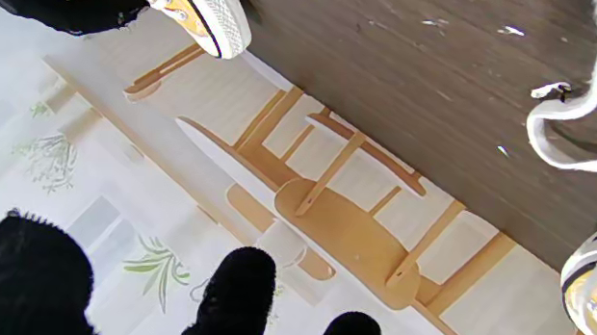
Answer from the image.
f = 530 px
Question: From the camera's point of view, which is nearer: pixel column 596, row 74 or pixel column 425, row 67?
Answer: Pixel column 596, row 74.

